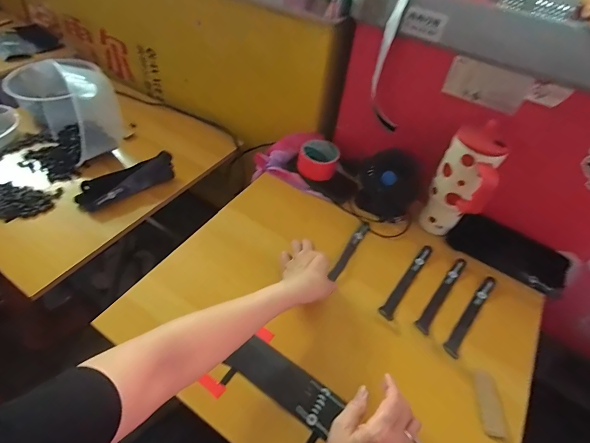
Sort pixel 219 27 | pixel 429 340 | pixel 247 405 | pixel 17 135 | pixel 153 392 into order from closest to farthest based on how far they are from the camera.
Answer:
pixel 153 392 → pixel 247 405 → pixel 429 340 → pixel 17 135 → pixel 219 27

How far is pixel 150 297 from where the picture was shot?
594mm

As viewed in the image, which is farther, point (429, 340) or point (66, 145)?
point (66, 145)

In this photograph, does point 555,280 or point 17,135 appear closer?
point 555,280

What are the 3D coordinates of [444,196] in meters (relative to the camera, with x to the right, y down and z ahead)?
(0.277, -0.046, 0.664)

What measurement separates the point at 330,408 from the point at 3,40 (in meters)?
1.556

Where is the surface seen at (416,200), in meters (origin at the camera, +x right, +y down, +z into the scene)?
(0.249, -0.043, 0.730)

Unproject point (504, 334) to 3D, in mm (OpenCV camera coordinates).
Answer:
(343, 185, 589)

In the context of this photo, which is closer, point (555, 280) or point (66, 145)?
point (555, 280)

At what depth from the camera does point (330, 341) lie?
21.48 inches

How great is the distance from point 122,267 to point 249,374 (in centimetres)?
91.5

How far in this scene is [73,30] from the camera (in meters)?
1.276

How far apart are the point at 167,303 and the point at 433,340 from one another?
0.446 m

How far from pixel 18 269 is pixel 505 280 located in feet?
3.093

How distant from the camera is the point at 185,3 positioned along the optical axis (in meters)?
1.161

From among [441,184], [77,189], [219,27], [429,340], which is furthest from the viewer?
[219,27]

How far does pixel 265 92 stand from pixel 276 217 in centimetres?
88.3

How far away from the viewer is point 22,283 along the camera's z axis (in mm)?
686

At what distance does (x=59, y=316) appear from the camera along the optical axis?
1.117 meters

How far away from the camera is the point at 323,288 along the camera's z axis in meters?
0.542

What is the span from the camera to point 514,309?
0.617 m

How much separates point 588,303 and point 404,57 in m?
0.593

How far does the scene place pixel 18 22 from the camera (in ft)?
4.396
